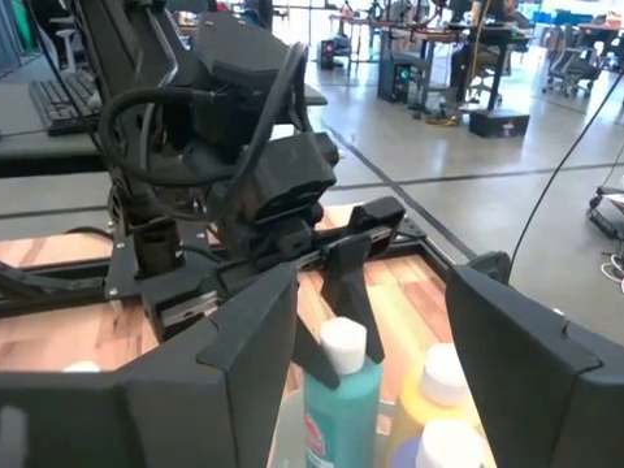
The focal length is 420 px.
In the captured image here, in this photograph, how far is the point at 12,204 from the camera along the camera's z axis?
2460 millimetres

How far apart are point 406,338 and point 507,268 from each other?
198 millimetres

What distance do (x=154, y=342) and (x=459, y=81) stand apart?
14.714ft

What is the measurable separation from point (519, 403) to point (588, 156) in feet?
13.865

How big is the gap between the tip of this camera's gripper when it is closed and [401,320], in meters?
0.418

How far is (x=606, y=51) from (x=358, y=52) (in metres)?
2.870

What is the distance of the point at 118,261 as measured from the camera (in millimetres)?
554

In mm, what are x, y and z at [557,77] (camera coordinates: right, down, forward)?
(3037, -1941, 5000)

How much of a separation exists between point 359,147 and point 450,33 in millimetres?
1567

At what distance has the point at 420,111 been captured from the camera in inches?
180.32

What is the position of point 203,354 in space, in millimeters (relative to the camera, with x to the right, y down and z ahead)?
(-16, 18, 63)

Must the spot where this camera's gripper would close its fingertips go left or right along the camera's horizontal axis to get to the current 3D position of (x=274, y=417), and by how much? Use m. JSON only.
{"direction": "left", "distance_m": 0.025}

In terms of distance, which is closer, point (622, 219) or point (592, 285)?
point (592, 285)

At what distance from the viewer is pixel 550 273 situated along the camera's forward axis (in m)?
2.065

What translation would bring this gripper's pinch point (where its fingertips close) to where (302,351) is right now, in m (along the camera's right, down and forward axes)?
(-0.023, 0.047, 0.127)

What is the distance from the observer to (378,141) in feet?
12.526

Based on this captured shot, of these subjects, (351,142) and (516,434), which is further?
(351,142)

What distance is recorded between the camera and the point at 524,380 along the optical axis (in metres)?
0.069

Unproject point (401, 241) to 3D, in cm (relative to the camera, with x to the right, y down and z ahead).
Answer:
(13.6, 1.1, 63.3)

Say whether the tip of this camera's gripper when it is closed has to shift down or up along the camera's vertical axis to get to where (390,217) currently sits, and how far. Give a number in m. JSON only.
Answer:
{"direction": "up", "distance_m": 0.030}

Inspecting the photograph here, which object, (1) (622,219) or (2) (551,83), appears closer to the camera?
(1) (622,219)

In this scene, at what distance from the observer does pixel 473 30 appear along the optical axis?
3.845 meters

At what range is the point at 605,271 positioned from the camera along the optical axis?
2087 millimetres

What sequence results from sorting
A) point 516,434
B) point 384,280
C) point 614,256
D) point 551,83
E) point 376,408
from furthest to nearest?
point 551,83 → point 614,256 → point 384,280 → point 376,408 → point 516,434

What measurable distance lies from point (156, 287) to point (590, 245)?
105.53 inches

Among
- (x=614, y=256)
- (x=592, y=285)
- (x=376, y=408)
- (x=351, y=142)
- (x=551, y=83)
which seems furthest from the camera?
(x=551, y=83)

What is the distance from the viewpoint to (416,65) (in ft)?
15.113
